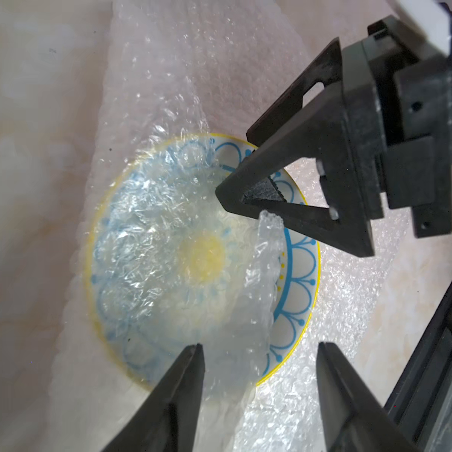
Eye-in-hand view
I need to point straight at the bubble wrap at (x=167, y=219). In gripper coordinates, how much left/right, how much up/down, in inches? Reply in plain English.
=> The alignment correction needed for the bubble wrap at (x=167, y=219) in the gripper frame is 2 inches left and 1 inch up.
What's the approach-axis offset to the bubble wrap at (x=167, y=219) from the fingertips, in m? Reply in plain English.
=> Counting only the direction the gripper points, the bubble wrap at (x=167, y=219) is ahead of the jaw tips by 0.07 metres.
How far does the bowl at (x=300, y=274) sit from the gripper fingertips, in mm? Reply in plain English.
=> The distance separating the bowl at (x=300, y=274) from the fingertips is 74 millimetres.
